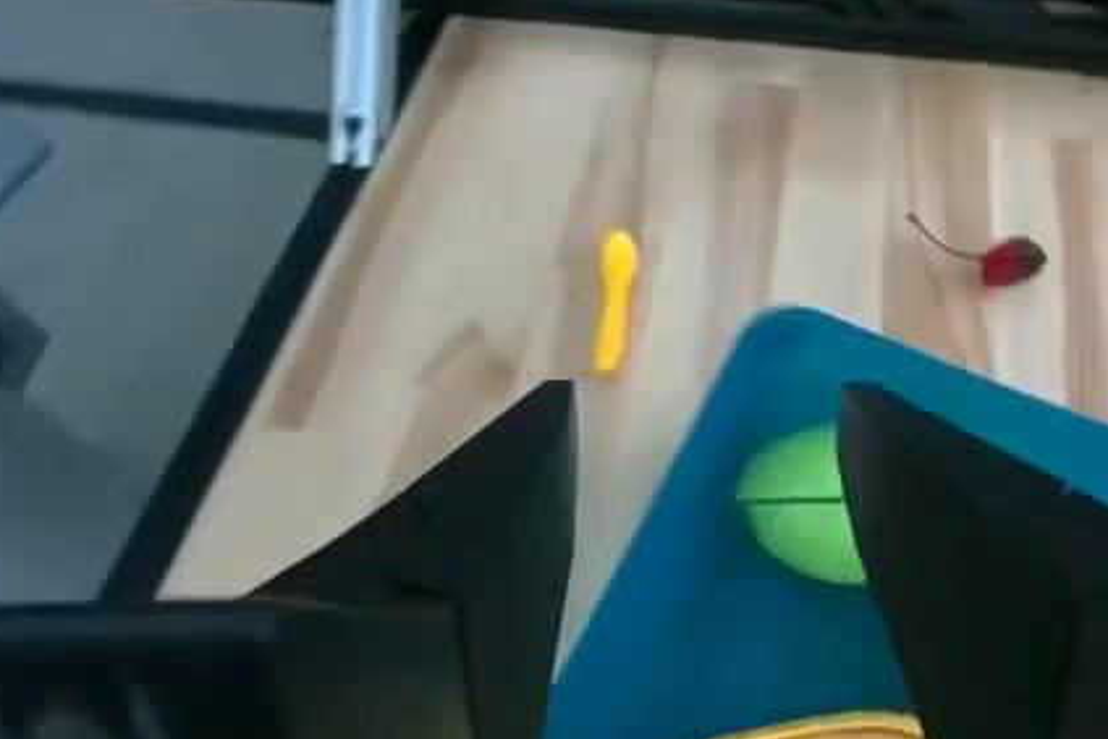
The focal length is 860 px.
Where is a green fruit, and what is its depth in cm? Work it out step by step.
Location: (789, 493)
Edges: (782, 441), (808, 575)
Apparent span = √((808 - 782)² + (575 - 441)²) = 136 px
Physical span ≈ 3.9 cm
Depth = focal length · physical span / apparent span = 860 · 3.9 / 136 = 24.7 cm
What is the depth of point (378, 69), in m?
0.39
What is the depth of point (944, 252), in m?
0.35
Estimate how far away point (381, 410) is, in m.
0.32
